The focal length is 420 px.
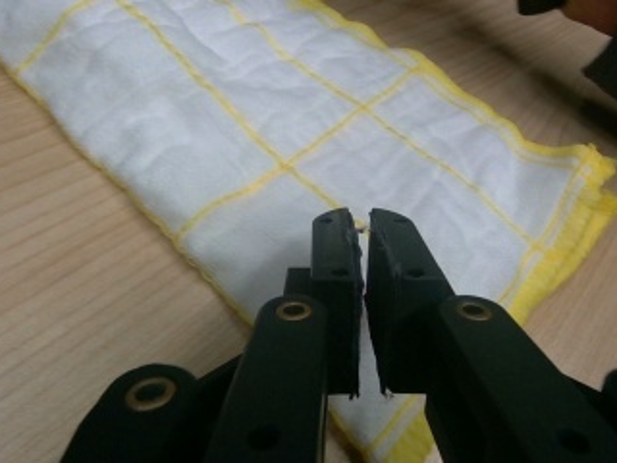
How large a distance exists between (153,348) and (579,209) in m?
0.154

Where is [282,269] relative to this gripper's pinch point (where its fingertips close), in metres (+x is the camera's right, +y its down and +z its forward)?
(-0.021, 0.004, 0.015)

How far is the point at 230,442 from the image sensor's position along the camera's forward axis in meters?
0.047

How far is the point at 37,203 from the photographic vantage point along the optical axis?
0.126 m

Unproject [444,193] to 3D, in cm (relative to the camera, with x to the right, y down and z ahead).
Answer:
(5.2, -1.4, 15.7)

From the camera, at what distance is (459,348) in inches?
2.39

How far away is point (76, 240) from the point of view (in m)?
0.122

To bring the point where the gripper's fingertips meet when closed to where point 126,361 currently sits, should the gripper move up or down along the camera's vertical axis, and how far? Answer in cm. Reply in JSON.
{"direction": "down", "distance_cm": 2.5}

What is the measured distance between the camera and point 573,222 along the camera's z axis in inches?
5.95

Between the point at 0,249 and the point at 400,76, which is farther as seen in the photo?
the point at 400,76

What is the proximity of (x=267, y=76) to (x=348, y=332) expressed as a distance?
121 millimetres

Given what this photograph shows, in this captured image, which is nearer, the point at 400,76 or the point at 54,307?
the point at 54,307

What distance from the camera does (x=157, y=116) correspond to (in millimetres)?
140

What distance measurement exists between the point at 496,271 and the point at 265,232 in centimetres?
8.0

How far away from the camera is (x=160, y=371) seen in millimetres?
62

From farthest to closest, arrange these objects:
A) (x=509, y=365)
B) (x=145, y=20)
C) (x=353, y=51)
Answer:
(x=353, y=51)
(x=145, y=20)
(x=509, y=365)

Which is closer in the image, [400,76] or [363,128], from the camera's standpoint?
[363,128]

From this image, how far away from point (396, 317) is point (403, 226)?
0.027 meters

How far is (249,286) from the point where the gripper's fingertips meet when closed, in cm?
3.2

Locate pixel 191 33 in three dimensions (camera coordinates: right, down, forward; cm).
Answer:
(-4.4, -7.4, 15.8)

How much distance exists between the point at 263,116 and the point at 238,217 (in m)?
0.042

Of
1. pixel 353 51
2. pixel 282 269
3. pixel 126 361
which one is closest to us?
pixel 126 361

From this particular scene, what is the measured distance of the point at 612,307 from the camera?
14.4cm

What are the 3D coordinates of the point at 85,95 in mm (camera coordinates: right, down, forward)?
(-74, -45, 140)

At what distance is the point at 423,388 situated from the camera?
0.256 feet

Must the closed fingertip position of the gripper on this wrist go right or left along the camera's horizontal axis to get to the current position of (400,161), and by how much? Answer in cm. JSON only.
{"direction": "right", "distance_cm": 2.3}

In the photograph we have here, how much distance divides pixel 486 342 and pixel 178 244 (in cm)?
9.3
